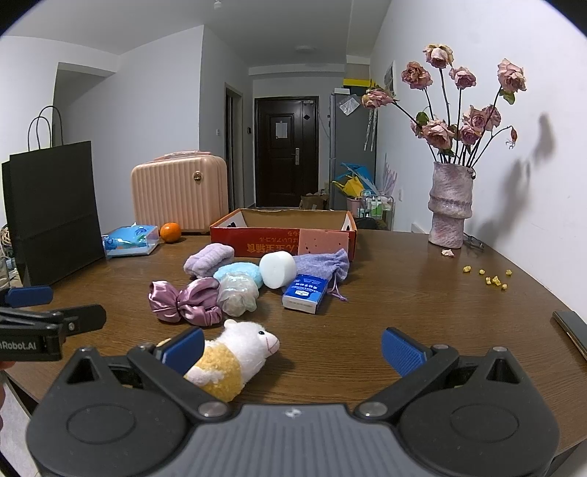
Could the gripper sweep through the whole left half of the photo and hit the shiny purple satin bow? Yes
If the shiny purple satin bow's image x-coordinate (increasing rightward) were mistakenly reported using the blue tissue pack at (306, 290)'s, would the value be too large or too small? Too large
